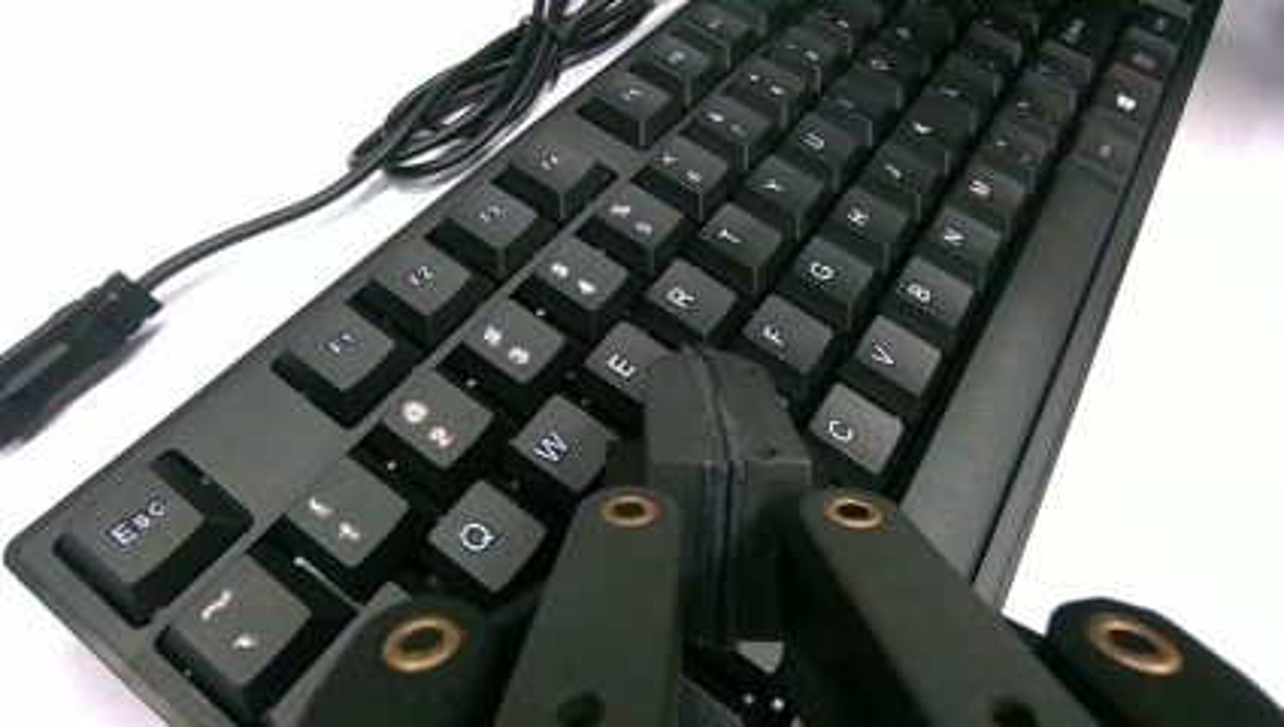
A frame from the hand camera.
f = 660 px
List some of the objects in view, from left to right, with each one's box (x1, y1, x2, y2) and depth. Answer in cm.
- black cable: [0, 0, 654, 448]; 17.4 cm
- black keyboard: [6, 0, 1220, 724]; 14.9 cm

